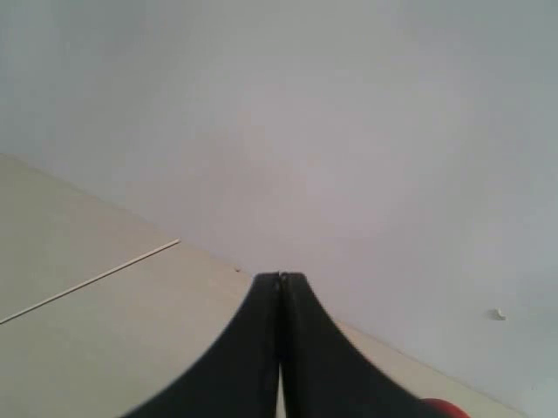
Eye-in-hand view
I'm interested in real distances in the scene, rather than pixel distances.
point [25, 275] / point [169, 114] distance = 33.5 cm
distance camera to point [361, 206] = 66.7 cm
Euclidean distance point [250, 173] to point [361, 206] = 19.1 cm
point [25, 275] distance to camera = 55.2 cm
point [169, 114] camera distance = 74.3 cm
